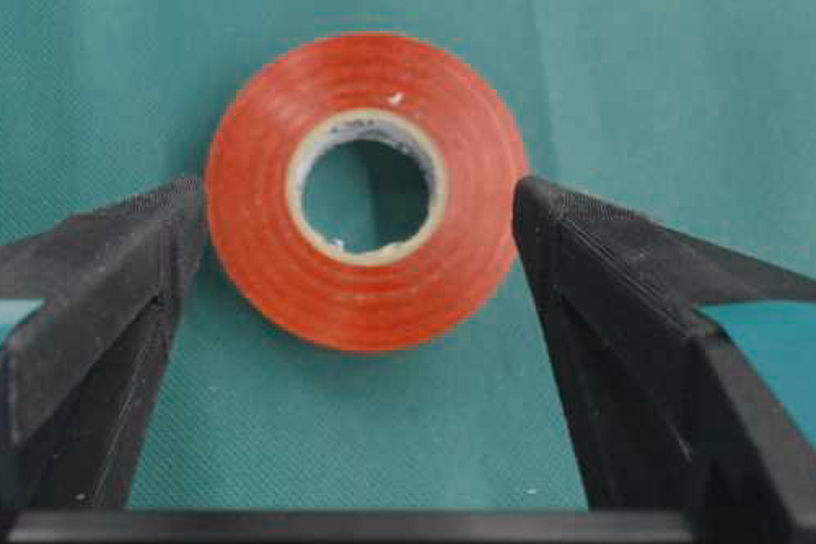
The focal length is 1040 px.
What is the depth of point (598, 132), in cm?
25.5
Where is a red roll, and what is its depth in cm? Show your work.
Position in the image: (396, 90)
Opposite edges: (343, 350), (384, 33)
Size in the image = √((384 − 343)² + (350 − 33)²) = 320 px
Real size ≈ 7.3 cm
Depth = focal length × real size / size in the image = 1040 × 7.3 / 320 = 23.7 cm
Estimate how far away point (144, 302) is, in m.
0.141
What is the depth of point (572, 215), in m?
0.134
